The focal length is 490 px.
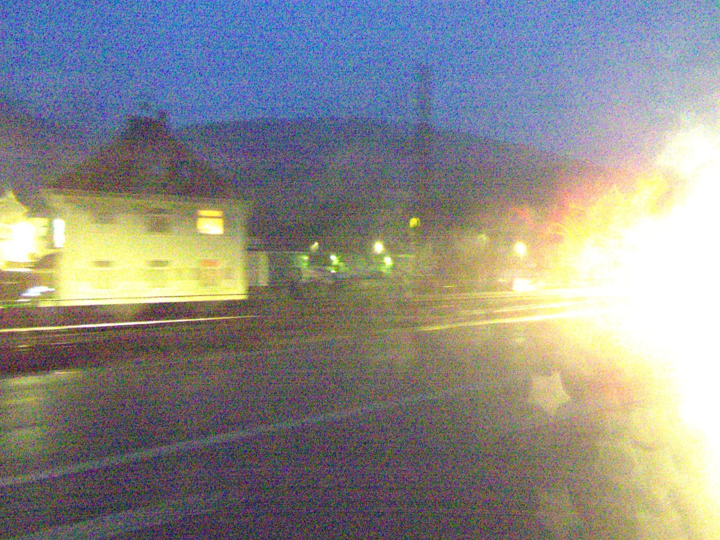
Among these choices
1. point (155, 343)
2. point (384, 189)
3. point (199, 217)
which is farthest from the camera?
point (199, 217)

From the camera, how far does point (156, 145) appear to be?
36.3 meters

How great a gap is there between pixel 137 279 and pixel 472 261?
4742cm

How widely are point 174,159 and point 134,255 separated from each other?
7.55 meters

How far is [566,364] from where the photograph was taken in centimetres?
735

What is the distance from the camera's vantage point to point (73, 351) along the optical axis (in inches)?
299

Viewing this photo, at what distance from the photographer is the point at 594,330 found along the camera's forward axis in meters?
11.0

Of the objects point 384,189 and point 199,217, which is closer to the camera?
point 384,189

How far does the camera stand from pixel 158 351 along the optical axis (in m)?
8.34

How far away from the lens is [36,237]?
2269 inches

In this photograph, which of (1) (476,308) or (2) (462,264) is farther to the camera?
(2) (462,264)

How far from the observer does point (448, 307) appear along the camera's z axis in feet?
43.9

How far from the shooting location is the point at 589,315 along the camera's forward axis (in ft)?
46.7

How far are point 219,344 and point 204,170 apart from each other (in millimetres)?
30374

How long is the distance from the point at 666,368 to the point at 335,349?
4.89 metres

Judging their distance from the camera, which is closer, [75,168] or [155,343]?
[155,343]

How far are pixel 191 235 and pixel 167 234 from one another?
1.68m

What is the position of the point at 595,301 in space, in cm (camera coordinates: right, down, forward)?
(889, 115, 1871)

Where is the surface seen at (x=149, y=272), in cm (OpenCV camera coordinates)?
(-1472, 18, 3406)

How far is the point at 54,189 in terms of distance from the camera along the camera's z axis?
30262mm

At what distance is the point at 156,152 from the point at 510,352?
34.0 m

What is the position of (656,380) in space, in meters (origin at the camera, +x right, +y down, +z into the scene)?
(3.79, 1.36, 6.37)

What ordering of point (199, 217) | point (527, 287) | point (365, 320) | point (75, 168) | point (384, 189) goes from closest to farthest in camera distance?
point (365, 320), point (527, 287), point (384, 189), point (75, 168), point (199, 217)
